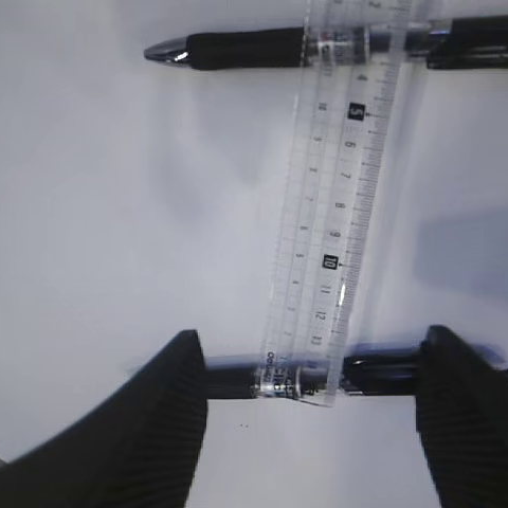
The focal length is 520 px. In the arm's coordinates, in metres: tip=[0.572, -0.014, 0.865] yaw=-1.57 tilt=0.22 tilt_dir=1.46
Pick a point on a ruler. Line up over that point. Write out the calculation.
Ruler: pixel (333, 212)
Spot straight below the gripper: (343, 237)
Offset right in the image ≈ -0.004 m
Offset up in the image ≈ 0.008 m
Image right, in the arm's axes = (cos(yaw), sin(yaw)) = (cos(-1.57), sin(-1.57)) = (0.001, -1.000)
Image up, in the arm's axes = (-sin(yaw), cos(yaw)) = (1.000, 0.001)
Move = offset right · image right + offset up · image up = -0.004 · (0.001, -1.000) + 0.008 · (1.000, 0.001) = (0.008, 0.004) m
New position = tip + move = (0.572, -0.014) + (0.008, 0.004) = (0.580, -0.010) m
Length of the move = √(0.008² + 0.004²) = 0.009 m
Lined up before the move (within 0.02 m)? 0.009 < 0.02, so yes
